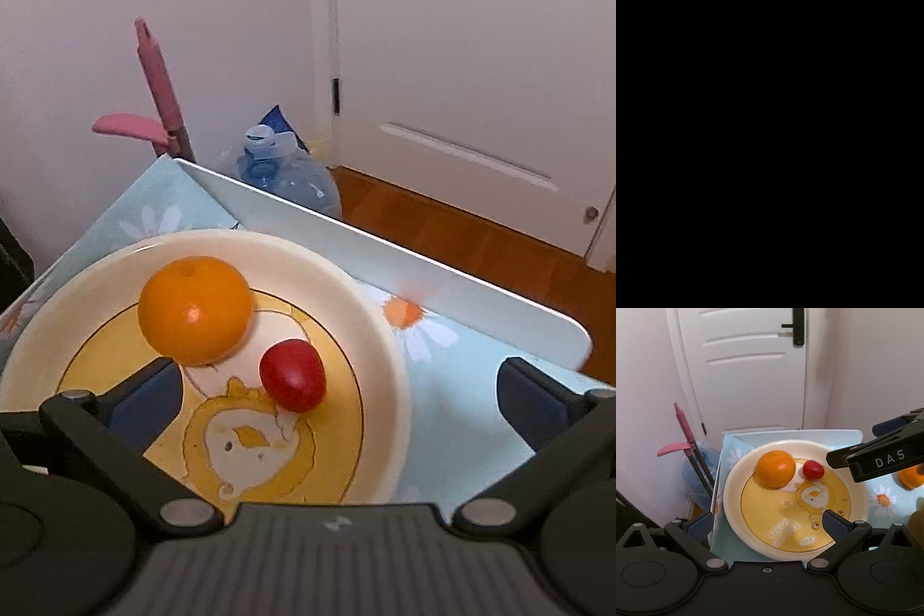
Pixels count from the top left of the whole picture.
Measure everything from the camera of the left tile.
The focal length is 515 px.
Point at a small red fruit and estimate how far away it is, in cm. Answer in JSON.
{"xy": [292, 375], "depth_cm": 22.8}
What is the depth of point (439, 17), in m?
1.048
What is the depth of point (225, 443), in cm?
22.8
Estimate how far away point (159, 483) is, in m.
0.063
